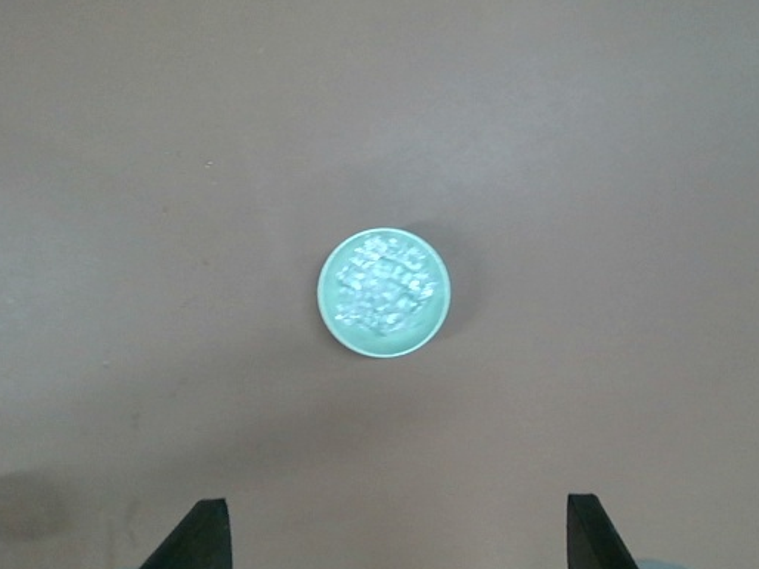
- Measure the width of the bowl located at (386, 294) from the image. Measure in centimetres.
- 13.8 centimetres.
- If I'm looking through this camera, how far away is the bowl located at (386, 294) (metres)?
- 0.613 metres.
